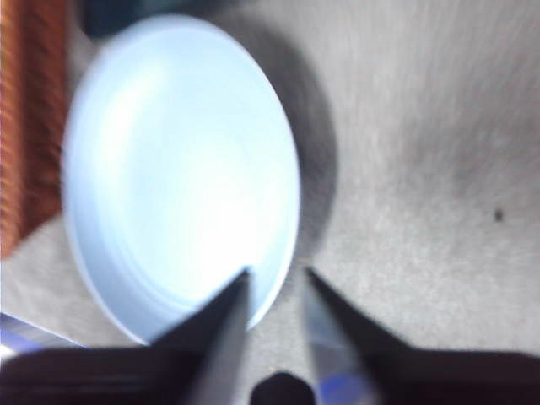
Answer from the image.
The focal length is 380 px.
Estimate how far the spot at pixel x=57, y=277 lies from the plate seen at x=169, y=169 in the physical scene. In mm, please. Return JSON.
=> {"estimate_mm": 197}
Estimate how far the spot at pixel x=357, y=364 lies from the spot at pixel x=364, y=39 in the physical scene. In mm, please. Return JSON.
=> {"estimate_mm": 164}
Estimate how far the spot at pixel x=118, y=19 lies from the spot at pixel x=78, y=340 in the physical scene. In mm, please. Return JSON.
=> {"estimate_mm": 280}
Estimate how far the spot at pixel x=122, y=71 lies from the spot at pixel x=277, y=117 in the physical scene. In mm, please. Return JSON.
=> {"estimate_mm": 119}
